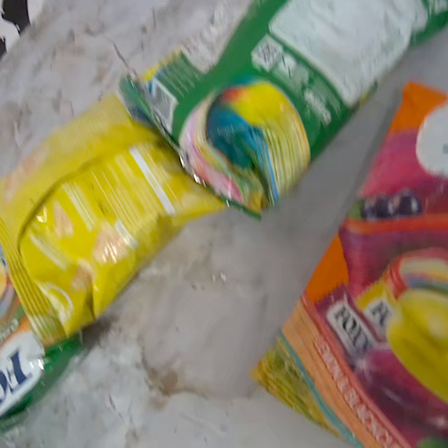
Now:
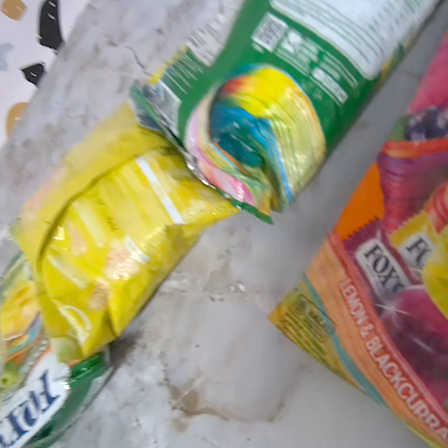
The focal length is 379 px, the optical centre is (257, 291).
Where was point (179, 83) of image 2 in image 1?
[175, 83]
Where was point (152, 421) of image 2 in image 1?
[127, 401]
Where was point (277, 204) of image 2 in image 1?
[265, 203]
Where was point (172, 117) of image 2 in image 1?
[167, 115]
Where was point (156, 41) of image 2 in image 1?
[139, 38]
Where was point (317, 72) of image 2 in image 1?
[308, 94]
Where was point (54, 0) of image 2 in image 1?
out of view
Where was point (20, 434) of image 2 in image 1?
out of view
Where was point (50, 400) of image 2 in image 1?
[22, 379]
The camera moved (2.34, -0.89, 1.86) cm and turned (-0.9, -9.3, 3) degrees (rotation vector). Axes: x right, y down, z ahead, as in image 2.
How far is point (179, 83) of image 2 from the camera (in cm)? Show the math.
Match in image 1: (175, 83)
Lens distortion: small, but non-square pixels can throw off triangulation
Depth by eye ~ 19.6 cm
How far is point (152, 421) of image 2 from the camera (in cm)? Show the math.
Match in image 1: (127, 401)
Lens distortion: small, but non-square pixels can throw off triangulation
Depth by eye ~ 21.6 cm
